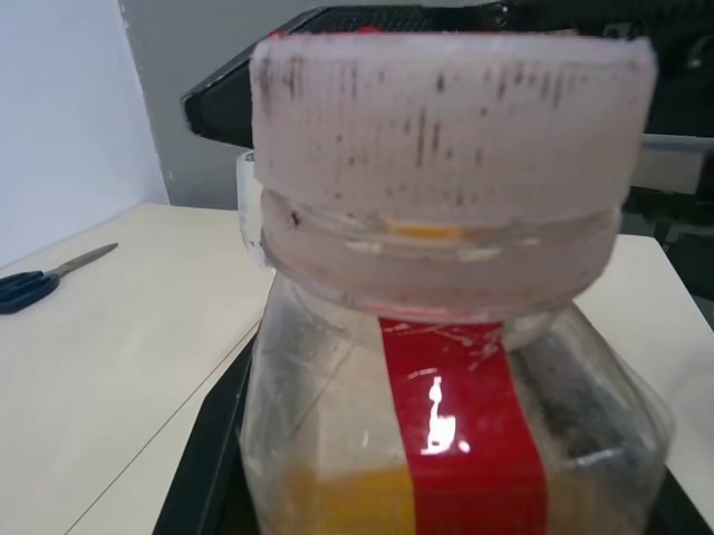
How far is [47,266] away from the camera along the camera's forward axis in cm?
53.8

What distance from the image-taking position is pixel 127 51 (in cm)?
71.0

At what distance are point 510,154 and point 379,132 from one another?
0.016 meters

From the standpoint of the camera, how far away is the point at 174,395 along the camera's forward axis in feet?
1.049

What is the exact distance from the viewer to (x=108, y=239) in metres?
0.618

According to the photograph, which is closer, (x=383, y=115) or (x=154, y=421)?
(x=383, y=115)

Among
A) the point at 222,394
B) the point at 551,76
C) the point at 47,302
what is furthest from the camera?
the point at 47,302

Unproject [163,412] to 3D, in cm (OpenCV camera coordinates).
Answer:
(-13.4, 10.0, 30.4)

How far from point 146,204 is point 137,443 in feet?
1.886

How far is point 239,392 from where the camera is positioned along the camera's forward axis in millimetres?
69

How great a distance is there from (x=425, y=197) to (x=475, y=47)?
0.061ft

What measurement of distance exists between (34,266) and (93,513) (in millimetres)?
420

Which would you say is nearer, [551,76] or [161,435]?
[551,76]

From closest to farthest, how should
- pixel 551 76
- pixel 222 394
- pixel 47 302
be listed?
1. pixel 551 76
2. pixel 222 394
3. pixel 47 302

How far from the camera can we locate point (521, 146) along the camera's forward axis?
50mm

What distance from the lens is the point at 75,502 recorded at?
246 mm

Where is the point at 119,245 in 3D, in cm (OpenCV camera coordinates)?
(-31.9, -3.2, 58.9)

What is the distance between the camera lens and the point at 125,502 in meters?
0.245

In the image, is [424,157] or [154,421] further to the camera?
[154,421]

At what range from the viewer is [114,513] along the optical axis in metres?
0.239

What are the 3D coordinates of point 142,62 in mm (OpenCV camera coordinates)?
(-354, -343, 719)
